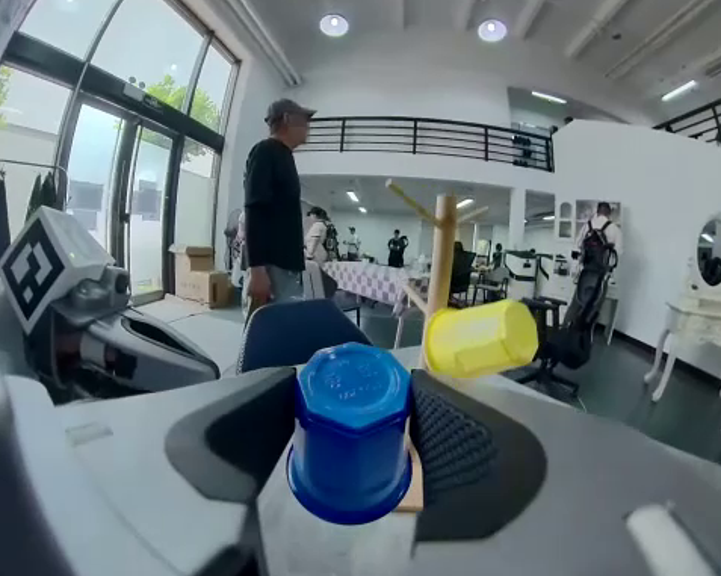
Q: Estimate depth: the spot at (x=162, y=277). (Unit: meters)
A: About 2.73 m
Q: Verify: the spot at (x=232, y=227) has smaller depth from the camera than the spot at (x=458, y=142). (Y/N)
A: Y
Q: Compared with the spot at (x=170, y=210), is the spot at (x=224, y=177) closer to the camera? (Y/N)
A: N
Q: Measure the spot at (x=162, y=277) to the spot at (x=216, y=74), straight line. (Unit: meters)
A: About 3.70 m
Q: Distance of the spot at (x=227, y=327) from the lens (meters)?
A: About 2.32 m
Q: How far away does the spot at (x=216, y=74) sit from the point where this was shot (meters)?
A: About 2.65 m
